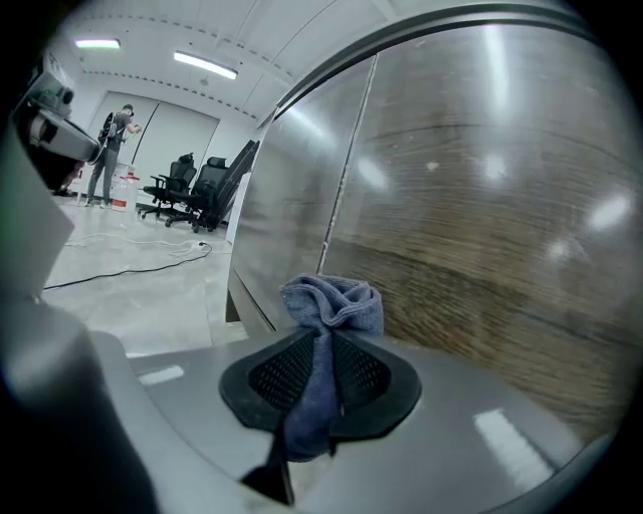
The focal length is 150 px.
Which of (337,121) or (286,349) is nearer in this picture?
(286,349)

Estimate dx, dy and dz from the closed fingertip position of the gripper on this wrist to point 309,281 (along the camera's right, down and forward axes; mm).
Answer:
(-5, -33, 3)

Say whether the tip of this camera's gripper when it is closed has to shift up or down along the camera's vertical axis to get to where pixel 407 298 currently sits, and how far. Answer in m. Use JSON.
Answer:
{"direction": "up", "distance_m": 0.028}

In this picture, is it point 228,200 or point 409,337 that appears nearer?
point 409,337

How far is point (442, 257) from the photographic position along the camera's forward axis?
0.068m

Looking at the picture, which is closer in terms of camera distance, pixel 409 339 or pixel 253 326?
pixel 409 339

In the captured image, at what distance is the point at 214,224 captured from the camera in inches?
80.86

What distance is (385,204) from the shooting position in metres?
0.097

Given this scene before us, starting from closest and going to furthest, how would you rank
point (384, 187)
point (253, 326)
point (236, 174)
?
point (384, 187)
point (253, 326)
point (236, 174)

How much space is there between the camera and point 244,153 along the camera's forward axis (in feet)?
6.667

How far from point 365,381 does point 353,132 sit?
206 millimetres

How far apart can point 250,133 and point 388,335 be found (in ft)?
14.331

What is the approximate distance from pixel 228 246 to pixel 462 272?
1.673m

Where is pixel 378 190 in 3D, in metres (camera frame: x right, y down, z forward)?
(0.038, -0.048, 0.102)

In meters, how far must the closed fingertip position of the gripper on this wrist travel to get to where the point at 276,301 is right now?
0.100

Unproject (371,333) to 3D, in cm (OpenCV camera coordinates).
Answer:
(3.1, 5.4, 9.4)

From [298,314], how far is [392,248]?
7.8 cm

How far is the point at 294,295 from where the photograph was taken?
10.6 centimetres

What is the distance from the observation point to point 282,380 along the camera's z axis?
0.068 meters

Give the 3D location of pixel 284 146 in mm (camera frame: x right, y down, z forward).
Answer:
(-80, -210, 246)

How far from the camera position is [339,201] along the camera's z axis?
12.9 centimetres

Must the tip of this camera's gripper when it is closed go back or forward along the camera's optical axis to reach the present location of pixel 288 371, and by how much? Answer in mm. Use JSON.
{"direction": "back", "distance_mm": 33}

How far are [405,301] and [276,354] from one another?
76 mm

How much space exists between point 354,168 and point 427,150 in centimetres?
6.2

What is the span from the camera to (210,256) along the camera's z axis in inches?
36.78

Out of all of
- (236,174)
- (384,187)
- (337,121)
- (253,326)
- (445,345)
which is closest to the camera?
(445,345)

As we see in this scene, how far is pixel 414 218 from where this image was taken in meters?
0.081
